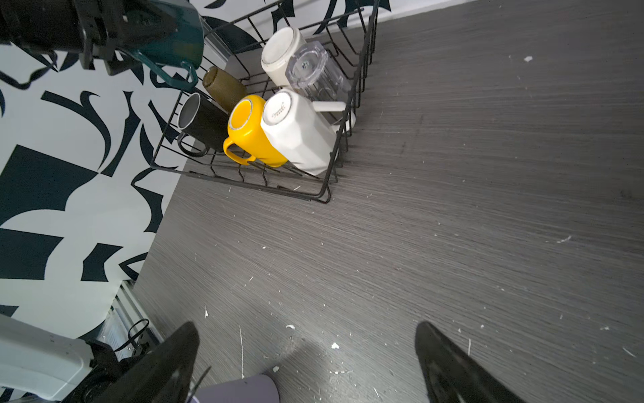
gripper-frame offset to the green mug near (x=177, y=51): Left by 191 mm, up by 125 mm and forward by 314 mm
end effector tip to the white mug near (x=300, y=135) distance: 228 mm
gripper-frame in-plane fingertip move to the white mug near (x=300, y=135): Left by 14 mm and up by 33 mm
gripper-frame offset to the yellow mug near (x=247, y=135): Left by 96 mm, up by 22 mm and forward by 278 mm
